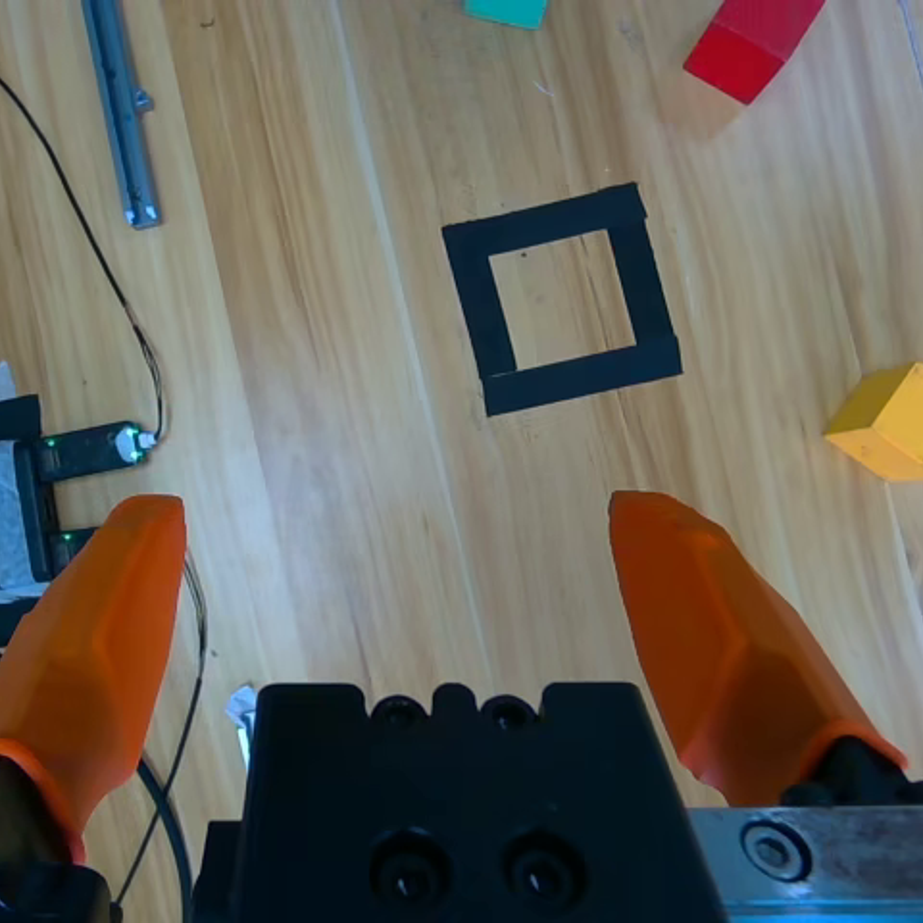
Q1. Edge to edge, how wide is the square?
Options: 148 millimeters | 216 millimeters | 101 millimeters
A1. 101 millimeters

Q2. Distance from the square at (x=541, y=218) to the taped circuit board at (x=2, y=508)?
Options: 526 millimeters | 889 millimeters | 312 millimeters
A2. 312 millimeters

